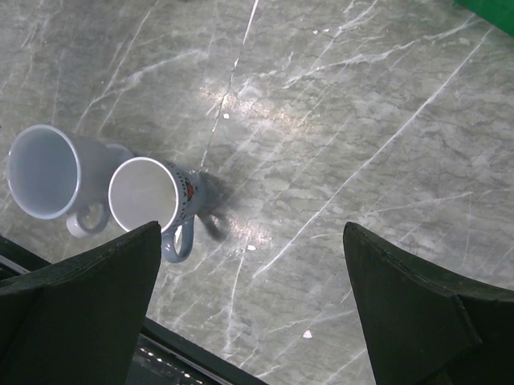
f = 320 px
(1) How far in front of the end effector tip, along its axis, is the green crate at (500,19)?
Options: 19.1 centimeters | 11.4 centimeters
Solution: 19.1 centimeters
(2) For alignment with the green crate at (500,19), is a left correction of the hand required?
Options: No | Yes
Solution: No
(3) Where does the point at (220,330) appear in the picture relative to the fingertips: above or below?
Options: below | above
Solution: below
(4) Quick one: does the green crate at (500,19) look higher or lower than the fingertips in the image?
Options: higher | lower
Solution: higher
